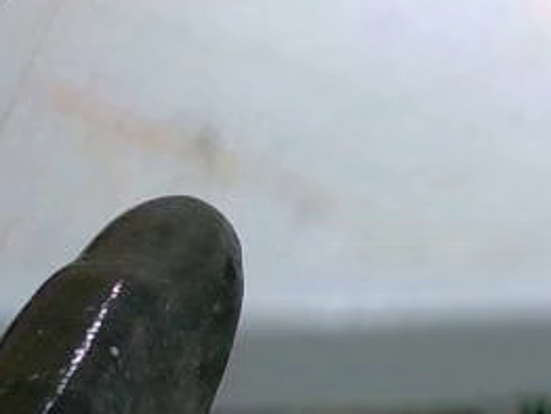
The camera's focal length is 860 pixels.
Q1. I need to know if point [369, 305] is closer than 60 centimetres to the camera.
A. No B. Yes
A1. B

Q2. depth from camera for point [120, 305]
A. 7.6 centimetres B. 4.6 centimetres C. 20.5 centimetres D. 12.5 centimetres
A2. A

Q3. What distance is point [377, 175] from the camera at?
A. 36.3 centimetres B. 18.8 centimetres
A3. A

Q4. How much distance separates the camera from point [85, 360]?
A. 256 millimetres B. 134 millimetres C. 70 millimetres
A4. C

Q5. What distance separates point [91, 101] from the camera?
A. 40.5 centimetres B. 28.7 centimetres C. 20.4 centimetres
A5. A

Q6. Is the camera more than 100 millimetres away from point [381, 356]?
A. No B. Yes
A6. B

